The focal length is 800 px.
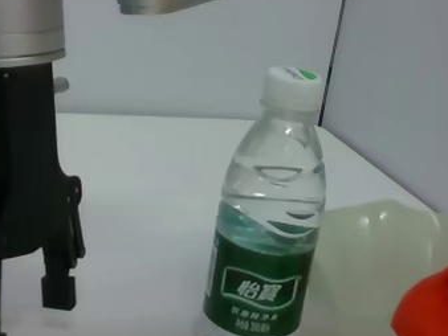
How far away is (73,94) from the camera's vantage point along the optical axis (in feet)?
2.888

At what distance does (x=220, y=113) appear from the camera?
0.942m

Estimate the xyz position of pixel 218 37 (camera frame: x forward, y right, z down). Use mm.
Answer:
(903, -7, -148)

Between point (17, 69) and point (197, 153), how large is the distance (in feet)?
1.514

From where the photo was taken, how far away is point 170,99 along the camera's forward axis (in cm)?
91.7

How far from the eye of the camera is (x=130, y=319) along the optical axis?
1.689ft

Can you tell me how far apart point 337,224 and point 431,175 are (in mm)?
233

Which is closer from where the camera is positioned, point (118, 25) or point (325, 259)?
point (325, 259)

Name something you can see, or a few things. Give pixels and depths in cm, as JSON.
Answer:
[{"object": "bottle", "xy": [260, 229], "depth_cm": 44.2}]

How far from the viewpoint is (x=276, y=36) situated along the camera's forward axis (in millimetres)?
924

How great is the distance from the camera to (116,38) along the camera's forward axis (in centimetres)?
86.9

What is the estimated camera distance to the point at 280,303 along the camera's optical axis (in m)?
0.456

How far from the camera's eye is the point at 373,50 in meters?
0.876

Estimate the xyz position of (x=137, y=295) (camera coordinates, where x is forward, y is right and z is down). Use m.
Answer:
(0.542, -0.058, 0.085)

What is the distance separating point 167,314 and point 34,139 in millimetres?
191

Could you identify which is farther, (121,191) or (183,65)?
(183,65)

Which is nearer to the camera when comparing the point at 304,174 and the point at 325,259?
the point at 304,174

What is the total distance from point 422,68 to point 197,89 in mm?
261
